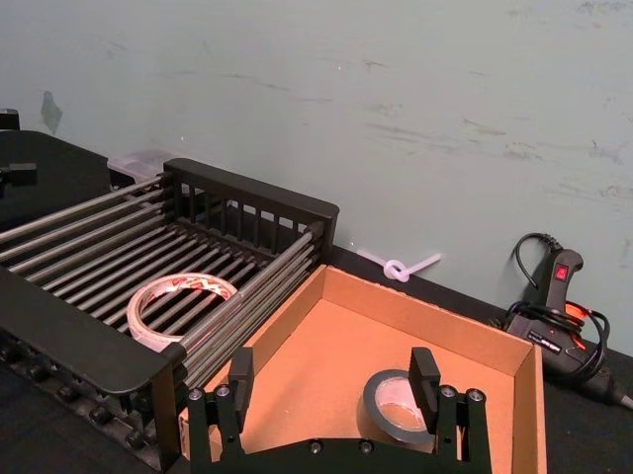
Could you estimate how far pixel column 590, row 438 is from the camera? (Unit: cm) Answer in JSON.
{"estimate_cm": 29.0}

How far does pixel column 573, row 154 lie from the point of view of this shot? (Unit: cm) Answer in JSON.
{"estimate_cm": 33.5}

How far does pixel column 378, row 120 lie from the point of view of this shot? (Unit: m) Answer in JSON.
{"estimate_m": 0.410}

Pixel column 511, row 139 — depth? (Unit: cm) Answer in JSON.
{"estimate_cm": 35.4}

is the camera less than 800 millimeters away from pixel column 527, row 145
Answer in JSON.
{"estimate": true}

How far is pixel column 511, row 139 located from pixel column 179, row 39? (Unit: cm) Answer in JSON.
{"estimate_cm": 42.1}

